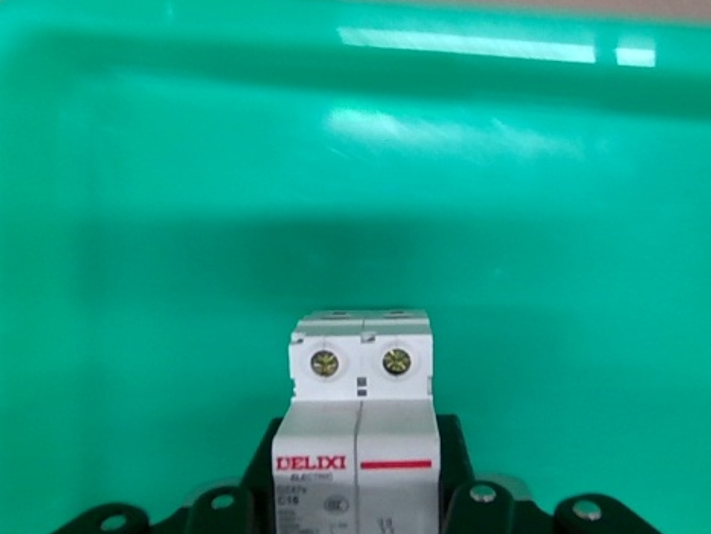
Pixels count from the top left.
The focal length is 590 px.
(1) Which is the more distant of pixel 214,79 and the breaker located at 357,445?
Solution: pixel 214,79
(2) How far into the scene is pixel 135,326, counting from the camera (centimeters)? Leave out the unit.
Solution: 21.7
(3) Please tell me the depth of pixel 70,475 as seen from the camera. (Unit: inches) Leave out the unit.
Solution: 9.0
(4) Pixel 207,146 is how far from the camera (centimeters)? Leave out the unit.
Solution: 20.3
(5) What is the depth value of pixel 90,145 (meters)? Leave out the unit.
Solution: 0.206
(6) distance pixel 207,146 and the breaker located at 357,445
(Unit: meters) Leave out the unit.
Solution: 0.119
